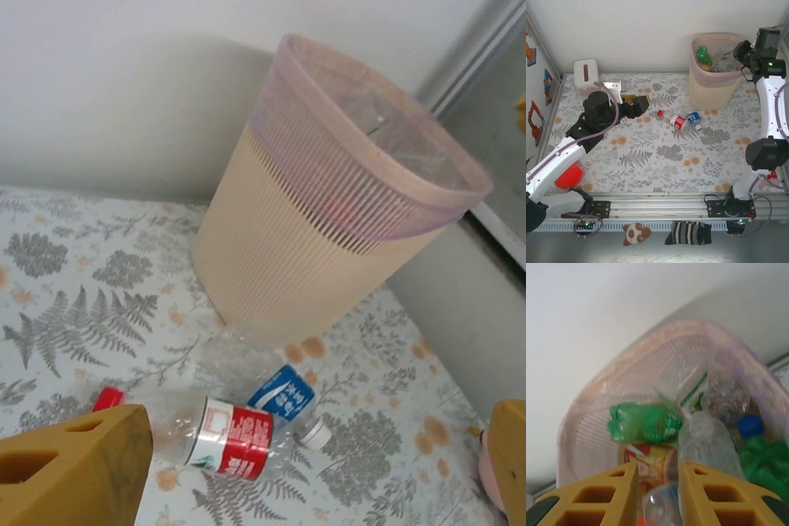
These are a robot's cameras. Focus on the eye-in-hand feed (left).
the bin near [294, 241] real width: 23.9 cm.
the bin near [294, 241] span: 37.3 cm.
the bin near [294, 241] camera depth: 43.2 cm.
